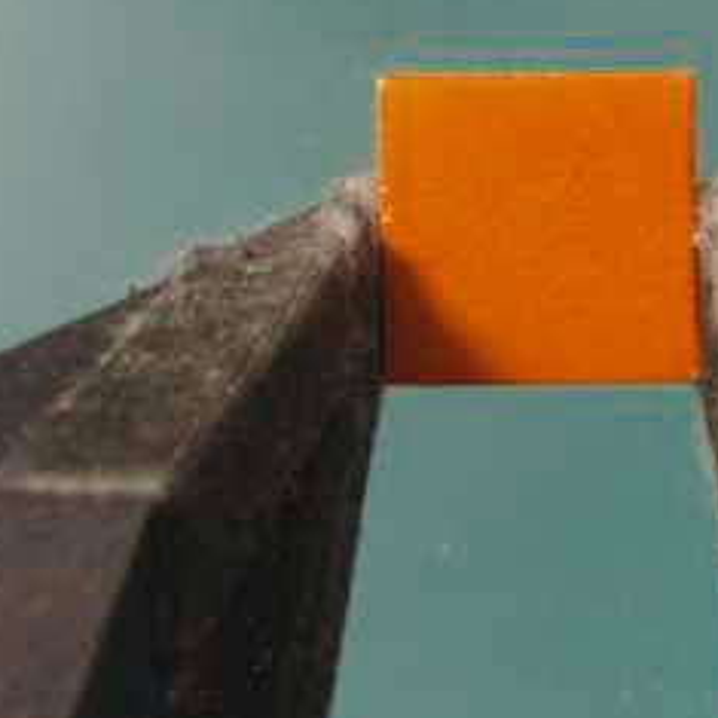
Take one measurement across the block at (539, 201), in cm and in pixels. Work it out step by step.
Actual span ≈ 2.3 cm
Edge pixels: (539, 74), (539, 383)
Span in the image = 383 − 74 = 309 px
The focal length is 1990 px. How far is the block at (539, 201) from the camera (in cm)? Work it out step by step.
Distance = focal length × actual span ÷ span in the image = 1990 × 2.3 ÷ 309 = 14.8 cm
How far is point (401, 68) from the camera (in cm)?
31.8
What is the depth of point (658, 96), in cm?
14.6
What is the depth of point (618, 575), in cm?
28.4
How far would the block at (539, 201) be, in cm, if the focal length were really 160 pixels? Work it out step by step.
Distance = focal length × actual span ÷ span in the image = 160 × 2.3 ÷ 309 = 1.2 cm
